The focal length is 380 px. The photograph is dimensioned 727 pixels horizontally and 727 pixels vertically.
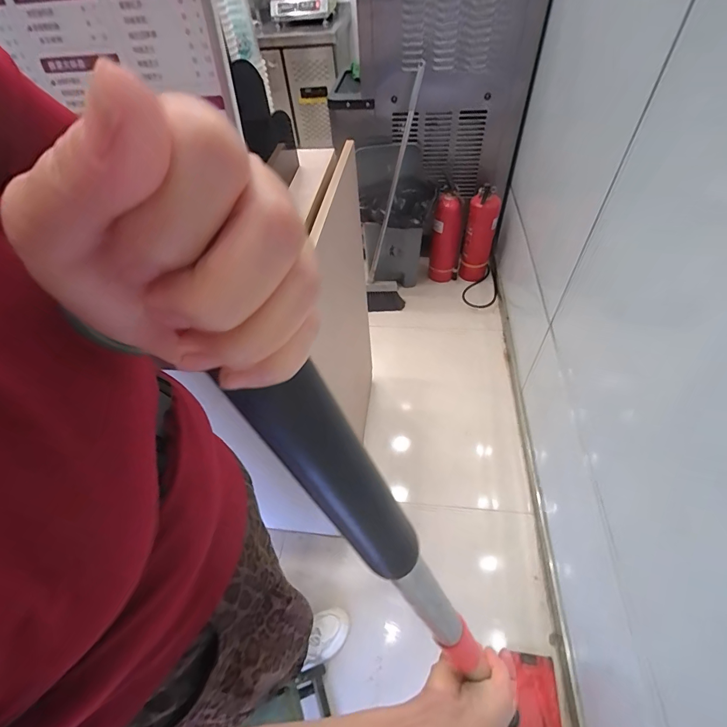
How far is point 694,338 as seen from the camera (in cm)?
142.0

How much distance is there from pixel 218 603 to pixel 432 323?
4.679 ft

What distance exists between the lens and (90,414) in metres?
0.187

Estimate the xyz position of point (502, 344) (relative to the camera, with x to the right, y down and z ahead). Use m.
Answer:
(0.554, -0.076, 1.497)

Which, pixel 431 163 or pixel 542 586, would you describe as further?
pixel 431 163

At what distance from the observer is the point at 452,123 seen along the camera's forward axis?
137.3 cm

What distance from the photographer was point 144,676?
0.918 feet

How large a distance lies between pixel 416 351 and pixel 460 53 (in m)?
1.089

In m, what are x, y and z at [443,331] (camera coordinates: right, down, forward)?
(0.341, -0.134, 1.604)

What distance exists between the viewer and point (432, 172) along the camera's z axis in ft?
5.159

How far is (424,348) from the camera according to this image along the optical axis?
1.553m

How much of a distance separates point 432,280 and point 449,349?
16.71 inches

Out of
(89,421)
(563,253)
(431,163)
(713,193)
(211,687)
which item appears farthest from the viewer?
(563,253)

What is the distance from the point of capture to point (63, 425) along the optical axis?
0.565ft

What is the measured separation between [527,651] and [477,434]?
1.961 feet

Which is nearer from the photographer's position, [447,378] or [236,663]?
[236,663]

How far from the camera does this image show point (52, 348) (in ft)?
0.567

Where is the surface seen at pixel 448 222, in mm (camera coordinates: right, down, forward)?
(357, -590, 1571)

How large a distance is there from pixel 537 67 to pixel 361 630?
186.3 cm

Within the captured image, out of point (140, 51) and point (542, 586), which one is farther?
point (542, 586)

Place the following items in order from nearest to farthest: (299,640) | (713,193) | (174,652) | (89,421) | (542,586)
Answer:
(89,421) < (174,652) < (299,640) < (542,586) < (713,193)

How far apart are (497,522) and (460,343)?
27.10 inches

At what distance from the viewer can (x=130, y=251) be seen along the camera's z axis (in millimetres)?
89
